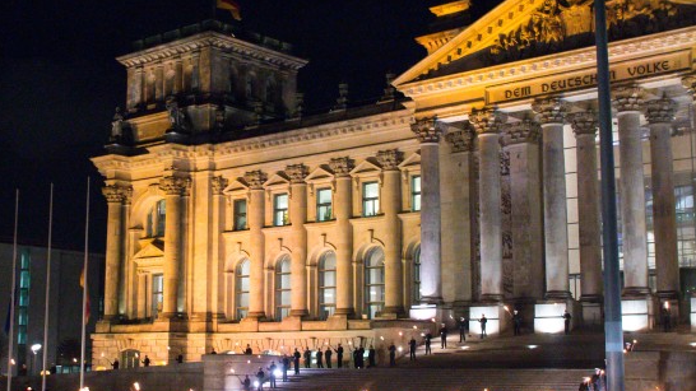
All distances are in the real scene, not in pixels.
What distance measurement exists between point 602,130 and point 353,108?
41536 millimetres

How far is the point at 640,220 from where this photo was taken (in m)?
46.9

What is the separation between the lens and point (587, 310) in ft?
160

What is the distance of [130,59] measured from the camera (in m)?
75.3

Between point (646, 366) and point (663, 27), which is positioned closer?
point (646, 366)

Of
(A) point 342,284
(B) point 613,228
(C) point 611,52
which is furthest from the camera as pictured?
(A) point 342,284

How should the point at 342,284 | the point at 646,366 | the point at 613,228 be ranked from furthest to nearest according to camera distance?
the point at 342,284
the point at 646,366
the point at 613,228

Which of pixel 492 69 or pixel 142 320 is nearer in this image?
pixel 492 69

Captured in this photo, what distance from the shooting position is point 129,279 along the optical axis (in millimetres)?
71743

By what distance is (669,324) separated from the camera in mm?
45761

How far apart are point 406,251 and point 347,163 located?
6206 mm

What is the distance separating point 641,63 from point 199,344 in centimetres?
3170

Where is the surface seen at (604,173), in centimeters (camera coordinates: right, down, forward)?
(488, -42, 2310)

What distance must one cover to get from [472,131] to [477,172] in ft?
6.15

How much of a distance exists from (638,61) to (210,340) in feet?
102

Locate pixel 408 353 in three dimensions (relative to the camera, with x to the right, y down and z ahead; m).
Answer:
(2.60, 6.89, 52.49)

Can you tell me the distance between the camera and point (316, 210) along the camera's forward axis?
66.3m

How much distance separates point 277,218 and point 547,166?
21.7 metres

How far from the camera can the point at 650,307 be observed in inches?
1812

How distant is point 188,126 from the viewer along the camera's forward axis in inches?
2788

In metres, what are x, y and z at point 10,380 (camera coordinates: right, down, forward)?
(-15.10, 8.29, 52.53)

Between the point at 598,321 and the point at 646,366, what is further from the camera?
the point at 598,321

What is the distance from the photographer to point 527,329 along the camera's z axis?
50.1 meters
